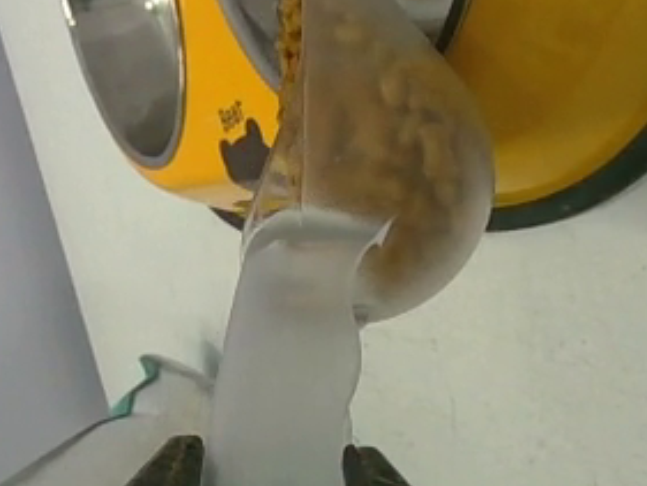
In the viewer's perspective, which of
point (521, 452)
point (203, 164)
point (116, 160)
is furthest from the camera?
point (116, 160)

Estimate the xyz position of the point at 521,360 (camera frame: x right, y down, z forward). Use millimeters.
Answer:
(62, 37, 285)

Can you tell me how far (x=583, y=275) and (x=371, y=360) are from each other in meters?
0.134

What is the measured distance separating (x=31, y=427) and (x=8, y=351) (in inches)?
2.96

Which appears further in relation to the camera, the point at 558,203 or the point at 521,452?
the point at 521,452

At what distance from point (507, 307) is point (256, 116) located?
10.1 centimetres

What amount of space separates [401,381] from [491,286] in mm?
79

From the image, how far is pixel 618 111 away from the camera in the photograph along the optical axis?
215 millimetres

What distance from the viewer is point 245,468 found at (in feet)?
0.428

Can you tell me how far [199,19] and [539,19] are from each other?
148 millimetres

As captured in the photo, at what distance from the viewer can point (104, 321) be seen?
28.99 inches

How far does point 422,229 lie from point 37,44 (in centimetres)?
58.1

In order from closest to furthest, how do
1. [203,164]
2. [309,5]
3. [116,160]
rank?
[309,5] < [203,164] < [116,160]

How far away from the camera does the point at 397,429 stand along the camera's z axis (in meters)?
0.364

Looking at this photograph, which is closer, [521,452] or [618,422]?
[618,422]

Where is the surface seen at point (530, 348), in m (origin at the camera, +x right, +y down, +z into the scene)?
(0.064, 0.033, 0.279)

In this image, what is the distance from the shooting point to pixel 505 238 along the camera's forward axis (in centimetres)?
27.7

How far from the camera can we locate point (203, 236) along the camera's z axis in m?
0.491

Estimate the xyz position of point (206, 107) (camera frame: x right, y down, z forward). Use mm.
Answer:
(-42, -48, 333)

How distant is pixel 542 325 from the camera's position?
0.893 feet

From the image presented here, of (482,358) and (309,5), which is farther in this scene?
(482,358)

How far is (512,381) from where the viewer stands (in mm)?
291

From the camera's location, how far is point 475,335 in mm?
302
